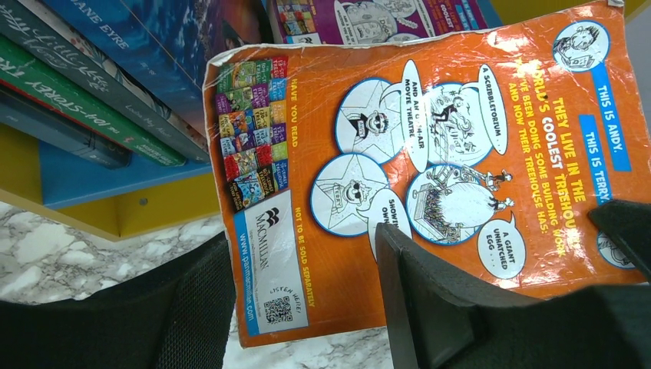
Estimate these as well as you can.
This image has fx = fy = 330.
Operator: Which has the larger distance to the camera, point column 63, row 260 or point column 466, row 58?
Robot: point column 63, row 260
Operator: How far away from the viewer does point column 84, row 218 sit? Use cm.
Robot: 32.0
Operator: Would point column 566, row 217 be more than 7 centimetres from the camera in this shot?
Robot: Yep
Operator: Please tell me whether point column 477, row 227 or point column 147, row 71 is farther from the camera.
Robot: point column 147, row 71
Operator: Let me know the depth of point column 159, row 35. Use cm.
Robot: 17.1
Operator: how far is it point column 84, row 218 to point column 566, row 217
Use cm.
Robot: 38.4
